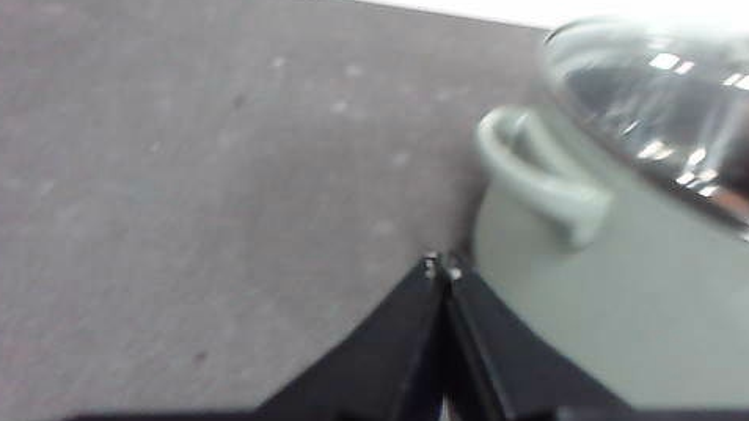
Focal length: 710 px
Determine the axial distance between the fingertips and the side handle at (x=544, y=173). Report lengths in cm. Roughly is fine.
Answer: 17 cm
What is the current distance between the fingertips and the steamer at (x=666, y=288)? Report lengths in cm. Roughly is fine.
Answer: 17 cm
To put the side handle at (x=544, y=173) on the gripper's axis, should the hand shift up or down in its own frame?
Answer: down
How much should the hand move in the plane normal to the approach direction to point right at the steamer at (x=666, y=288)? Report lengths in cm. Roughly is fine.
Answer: right 9 cm, down 8 cm
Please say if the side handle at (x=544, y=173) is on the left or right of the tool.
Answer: right
